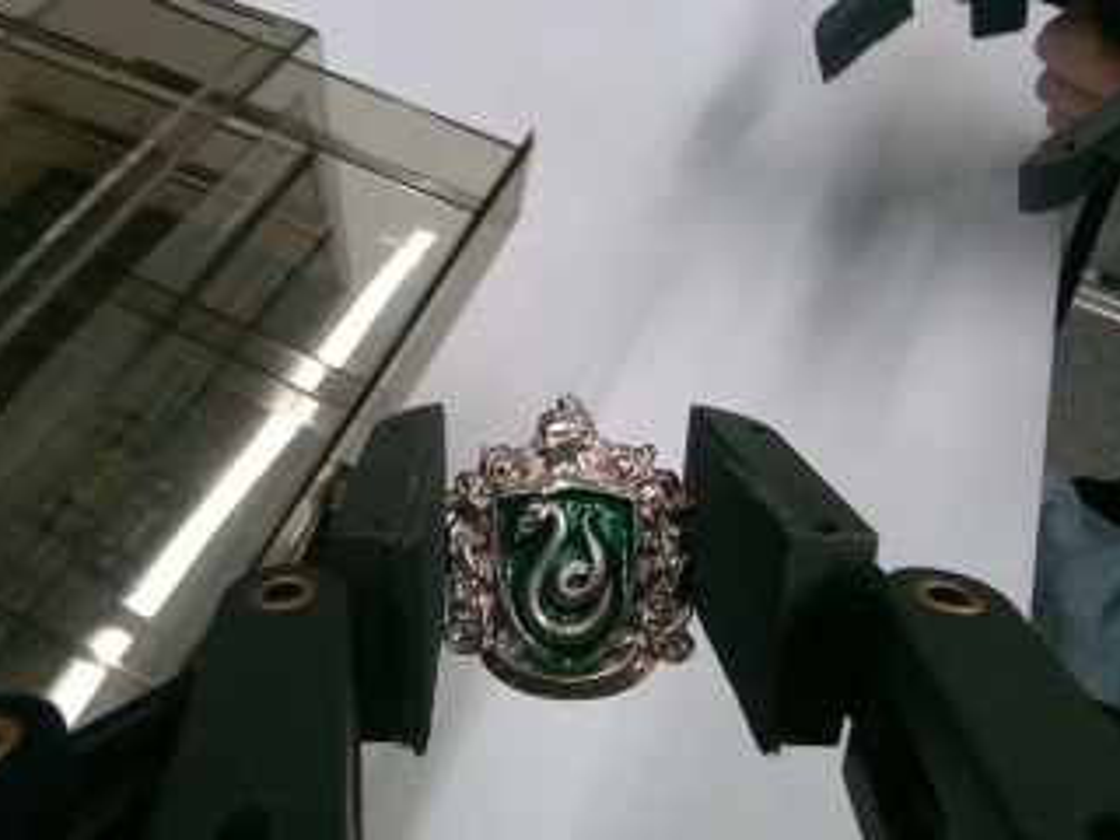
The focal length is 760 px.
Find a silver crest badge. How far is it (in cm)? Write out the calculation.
Pixel: (568, 610)
Edges: (449, 547), (680, 547)
Apparent size = 680 - 449 = 231 px
True size ~ 2.6 cm
Depth = focal length * true size / apparent size = 760 * 2.6 / 231 = 8.6 cm
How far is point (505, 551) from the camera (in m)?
0.09
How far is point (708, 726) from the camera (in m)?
0.22
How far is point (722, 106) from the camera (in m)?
0.36
